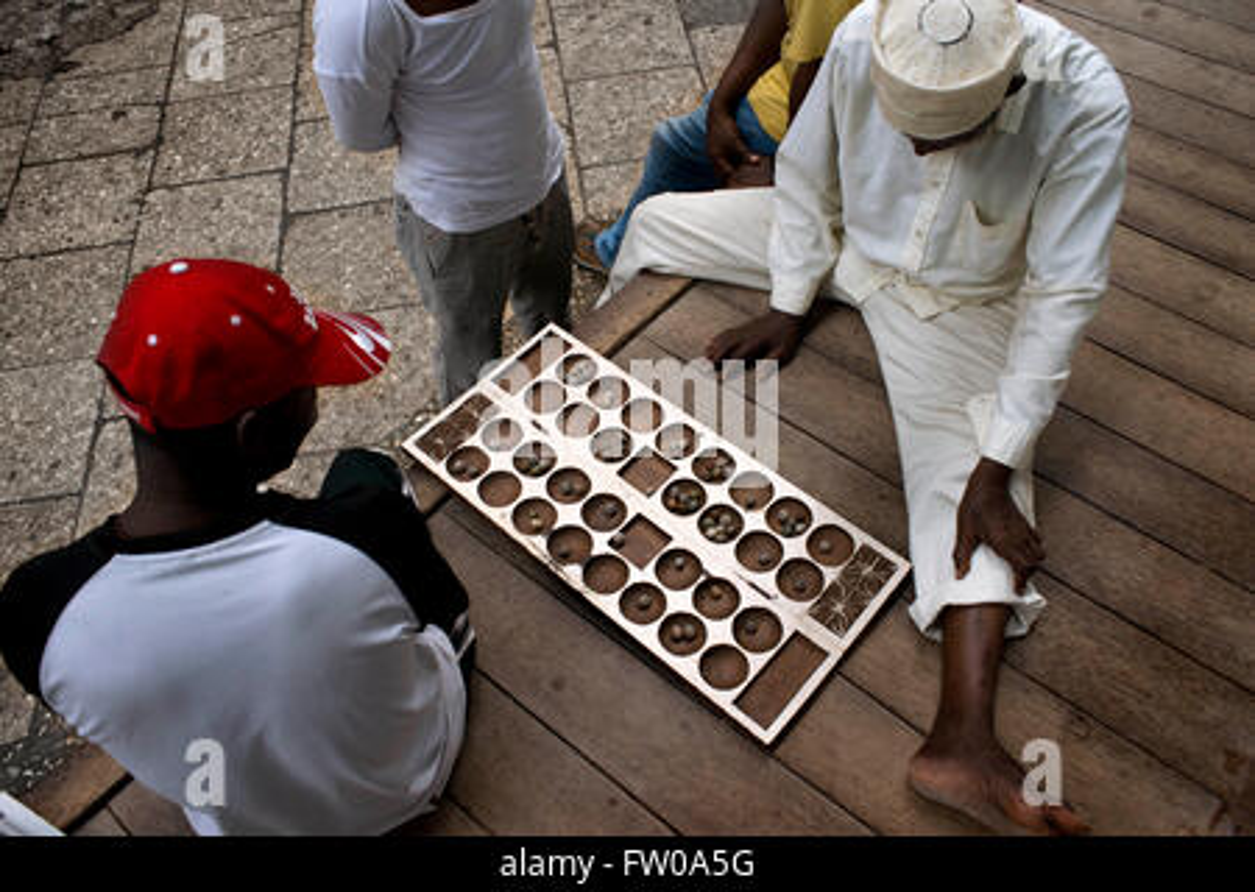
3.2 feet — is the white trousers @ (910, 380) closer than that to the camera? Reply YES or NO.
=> NO
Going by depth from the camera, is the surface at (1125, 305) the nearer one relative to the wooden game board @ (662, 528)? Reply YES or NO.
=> NO
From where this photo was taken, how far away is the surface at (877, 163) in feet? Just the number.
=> 6.0
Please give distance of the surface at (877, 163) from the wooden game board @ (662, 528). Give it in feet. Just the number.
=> 2.1
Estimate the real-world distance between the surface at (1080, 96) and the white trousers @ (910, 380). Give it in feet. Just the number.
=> 1.6
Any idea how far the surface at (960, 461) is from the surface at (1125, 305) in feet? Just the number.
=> 1.8
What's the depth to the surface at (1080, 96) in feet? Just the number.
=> 5.2
